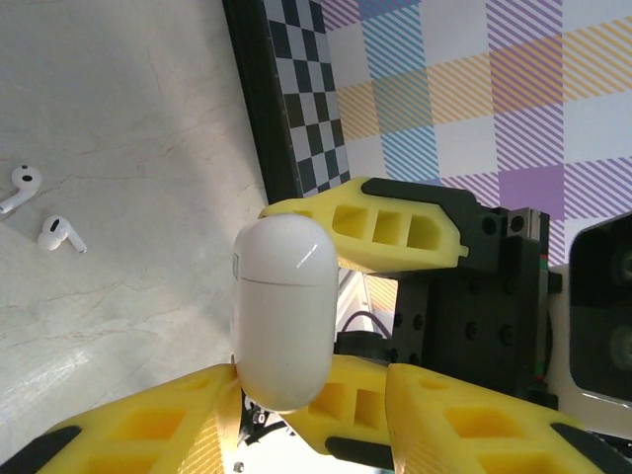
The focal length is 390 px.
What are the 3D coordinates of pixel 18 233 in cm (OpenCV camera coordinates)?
(-18.1, -0.3, 23.7)

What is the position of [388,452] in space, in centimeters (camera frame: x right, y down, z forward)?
(2.2, 6.1, 11.0)

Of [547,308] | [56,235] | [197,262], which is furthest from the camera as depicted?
[197,262]

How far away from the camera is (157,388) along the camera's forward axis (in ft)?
0.25

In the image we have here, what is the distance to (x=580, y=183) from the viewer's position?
56.4 centimetres

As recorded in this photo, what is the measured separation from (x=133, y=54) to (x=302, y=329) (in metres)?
0.32

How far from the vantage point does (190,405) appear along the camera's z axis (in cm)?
7.1

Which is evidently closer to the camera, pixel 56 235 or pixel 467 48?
pixel 56 235

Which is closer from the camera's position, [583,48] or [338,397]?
[338,397]

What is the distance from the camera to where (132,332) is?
1.001 ft

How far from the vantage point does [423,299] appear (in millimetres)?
160

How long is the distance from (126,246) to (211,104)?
0.18 m

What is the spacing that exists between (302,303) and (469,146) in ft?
1.97

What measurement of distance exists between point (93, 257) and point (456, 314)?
0.25m

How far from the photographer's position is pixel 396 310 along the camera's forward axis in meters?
0.18

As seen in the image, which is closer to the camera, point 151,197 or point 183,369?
point 151,197

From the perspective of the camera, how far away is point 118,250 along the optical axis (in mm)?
297

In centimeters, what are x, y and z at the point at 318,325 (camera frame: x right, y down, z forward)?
(0.2, 1.9, 8.4)

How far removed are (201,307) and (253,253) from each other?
0.31m

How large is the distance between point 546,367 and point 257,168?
387mm

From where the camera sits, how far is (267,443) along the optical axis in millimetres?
458

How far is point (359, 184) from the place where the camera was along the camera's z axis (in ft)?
0.41

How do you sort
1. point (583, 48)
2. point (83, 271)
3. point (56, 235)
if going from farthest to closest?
point (583, 48), point (83, 271), point (56, 235)
